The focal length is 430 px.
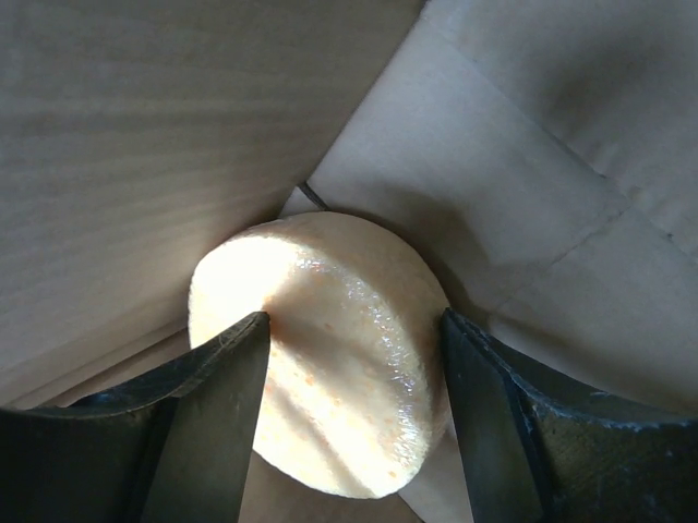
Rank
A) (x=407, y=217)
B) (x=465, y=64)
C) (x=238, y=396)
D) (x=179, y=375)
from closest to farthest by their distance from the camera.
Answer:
1. (x=179, y=375)
2. (x=238, y=396)
3. (x=465, y=64)
4. (x=407, y=217)

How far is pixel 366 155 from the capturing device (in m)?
0.176

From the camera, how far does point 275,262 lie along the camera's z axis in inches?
5.61

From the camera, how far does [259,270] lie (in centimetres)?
14.7

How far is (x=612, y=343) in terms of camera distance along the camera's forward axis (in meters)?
0.146

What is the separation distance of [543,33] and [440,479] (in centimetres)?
18.9

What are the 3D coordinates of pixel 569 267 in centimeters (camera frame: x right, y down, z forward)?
(7.3, 0.0, 14.7)

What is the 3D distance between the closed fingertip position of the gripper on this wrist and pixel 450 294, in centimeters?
4.6

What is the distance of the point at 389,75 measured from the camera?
0.162 m

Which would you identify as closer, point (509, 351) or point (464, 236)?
point (509, 351)

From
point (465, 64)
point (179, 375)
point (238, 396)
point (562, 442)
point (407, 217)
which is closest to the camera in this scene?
point (562, 442)

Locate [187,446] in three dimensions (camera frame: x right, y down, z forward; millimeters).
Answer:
(-30, 32, 76)

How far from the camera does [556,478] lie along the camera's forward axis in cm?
6.6

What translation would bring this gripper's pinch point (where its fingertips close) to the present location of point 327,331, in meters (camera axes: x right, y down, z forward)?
(-0.008, 0.003, -0.009)

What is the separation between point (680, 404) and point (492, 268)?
0.245ft

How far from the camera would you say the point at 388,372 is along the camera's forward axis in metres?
0.134

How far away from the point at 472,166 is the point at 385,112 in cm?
4.1

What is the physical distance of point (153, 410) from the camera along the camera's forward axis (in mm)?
67

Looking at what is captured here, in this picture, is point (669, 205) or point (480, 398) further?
point (669, 205)

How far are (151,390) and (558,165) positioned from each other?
134mm

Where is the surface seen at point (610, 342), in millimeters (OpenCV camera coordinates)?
(87, 26, 146)

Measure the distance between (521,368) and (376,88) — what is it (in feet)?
0.397

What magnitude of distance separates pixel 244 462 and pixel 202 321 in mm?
71

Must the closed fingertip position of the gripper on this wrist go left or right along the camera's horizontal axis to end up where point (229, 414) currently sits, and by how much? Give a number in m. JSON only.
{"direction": "left", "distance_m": 0.029}

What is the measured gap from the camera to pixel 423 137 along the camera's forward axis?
162mm

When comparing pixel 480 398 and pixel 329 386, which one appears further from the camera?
pixel 329 386

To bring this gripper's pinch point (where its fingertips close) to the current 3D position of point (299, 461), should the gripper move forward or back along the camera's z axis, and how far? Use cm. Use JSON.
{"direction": "forward", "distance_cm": 2.3}
